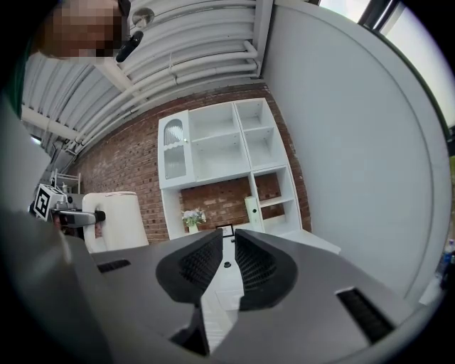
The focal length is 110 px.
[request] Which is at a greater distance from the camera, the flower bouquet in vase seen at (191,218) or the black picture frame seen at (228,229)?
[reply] The black picture frame.
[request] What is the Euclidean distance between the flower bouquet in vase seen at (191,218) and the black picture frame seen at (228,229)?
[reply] 35.3 cm.
